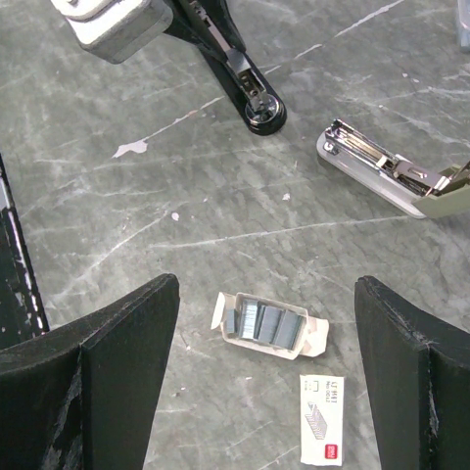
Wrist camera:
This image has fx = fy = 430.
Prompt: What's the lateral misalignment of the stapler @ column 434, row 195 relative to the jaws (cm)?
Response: right by 10.4 centimetres

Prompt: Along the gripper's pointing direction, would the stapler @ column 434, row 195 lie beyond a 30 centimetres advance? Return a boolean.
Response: false

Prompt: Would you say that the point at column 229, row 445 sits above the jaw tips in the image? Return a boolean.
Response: false

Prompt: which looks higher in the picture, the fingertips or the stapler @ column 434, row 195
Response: the stapler @ column 434, row 195

